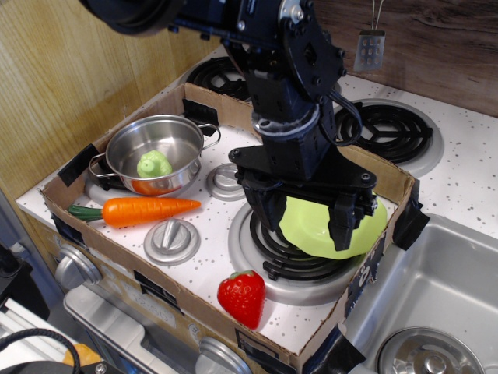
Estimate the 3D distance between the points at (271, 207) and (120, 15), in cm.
20.6
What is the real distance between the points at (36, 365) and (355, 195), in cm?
21.2
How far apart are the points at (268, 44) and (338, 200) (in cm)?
11.8
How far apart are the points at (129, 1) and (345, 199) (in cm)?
18.3
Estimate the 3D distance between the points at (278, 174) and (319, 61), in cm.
8.3
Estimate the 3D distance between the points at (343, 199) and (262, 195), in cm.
6.0
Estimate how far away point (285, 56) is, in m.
0.25
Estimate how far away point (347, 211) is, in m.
0.29
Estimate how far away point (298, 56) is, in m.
0.23
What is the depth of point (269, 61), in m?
0.25
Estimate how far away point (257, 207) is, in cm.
33.5
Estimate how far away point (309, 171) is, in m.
0.29
